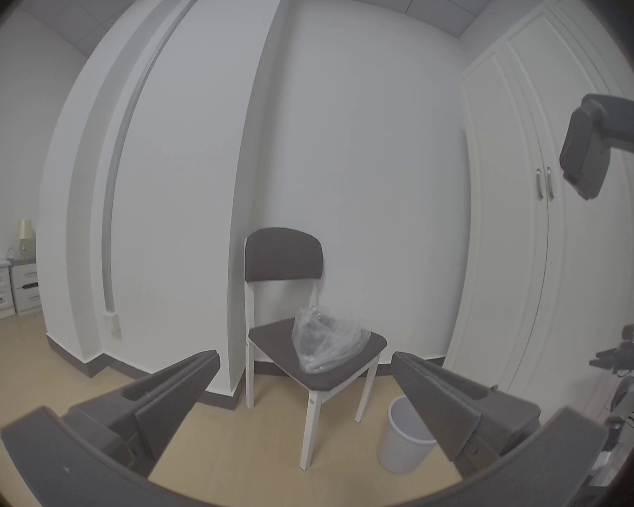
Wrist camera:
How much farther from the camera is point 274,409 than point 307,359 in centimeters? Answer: Point 274,409 sits 25.8 centimetres further back.
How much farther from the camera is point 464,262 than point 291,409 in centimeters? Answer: Point 464,262 sits 31.6 centimetres further back.
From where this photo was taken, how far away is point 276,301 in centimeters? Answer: Looks like 91.8 centimetres.
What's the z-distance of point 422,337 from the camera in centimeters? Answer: 103.5 centimetres from the camera.
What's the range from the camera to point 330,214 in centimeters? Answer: 91.8 centimetres.
